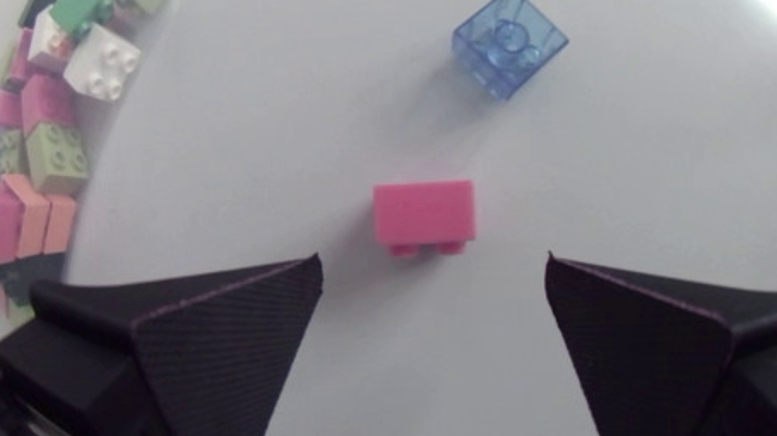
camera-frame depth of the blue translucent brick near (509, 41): 0.135 m
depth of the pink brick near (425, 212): 0.119 m
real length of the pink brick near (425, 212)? 0.031 m
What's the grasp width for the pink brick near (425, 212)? 0.020 m
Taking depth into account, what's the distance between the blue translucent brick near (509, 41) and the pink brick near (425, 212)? 0.069 m
